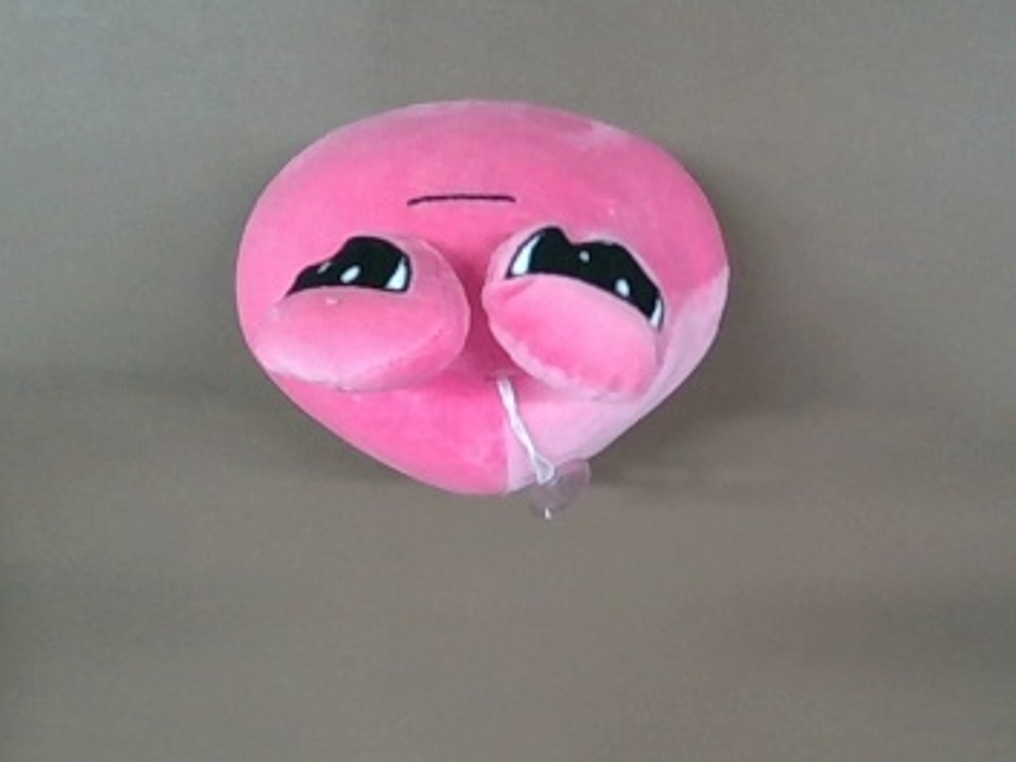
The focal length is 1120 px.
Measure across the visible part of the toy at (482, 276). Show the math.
Actual span ≈ 14.5 cm
Endpoints: (390, 462), (564, 113)
Apparent span = √((564 - 390)² + (462 - 113)²) = 390 px
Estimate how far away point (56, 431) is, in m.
0.529
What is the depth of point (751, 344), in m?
0.510
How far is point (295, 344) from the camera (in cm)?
30.8
